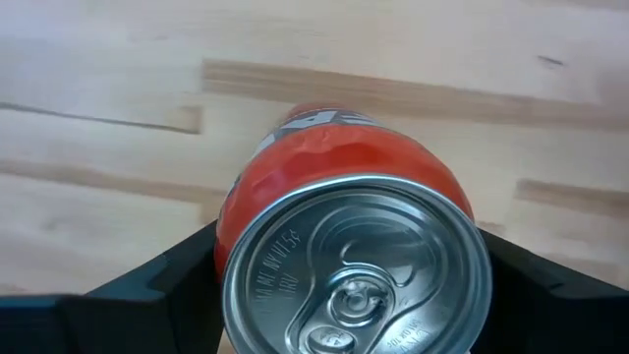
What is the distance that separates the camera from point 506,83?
0.17 metres

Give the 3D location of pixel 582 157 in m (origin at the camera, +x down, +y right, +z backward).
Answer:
(-0.011, 0.153, -0.177)

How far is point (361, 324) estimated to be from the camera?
70 mm

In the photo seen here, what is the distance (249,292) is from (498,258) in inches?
2.23

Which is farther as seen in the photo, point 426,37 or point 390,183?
point 426,37

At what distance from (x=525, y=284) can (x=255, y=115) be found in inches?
6.11

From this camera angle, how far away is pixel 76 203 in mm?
215

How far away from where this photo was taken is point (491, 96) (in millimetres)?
172

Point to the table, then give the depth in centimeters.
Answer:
(89, 79), 18.9 centimeters

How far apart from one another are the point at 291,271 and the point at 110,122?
0.18 metres

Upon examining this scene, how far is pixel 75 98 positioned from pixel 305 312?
0.20 metres

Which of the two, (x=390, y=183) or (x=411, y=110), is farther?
(x=411, y=110)

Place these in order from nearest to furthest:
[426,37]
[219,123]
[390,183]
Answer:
[390,183] < [426,37] < [219,123]

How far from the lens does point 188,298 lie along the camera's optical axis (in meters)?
0.07

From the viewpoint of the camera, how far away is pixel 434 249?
0.217ft

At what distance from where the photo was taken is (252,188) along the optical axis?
6.8 centimetres

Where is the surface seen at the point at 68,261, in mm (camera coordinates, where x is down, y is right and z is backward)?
(61, -177, -230)

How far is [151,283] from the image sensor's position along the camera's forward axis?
6.1cm

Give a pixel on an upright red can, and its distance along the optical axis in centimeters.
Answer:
(354, 270), 6.6 centimeters
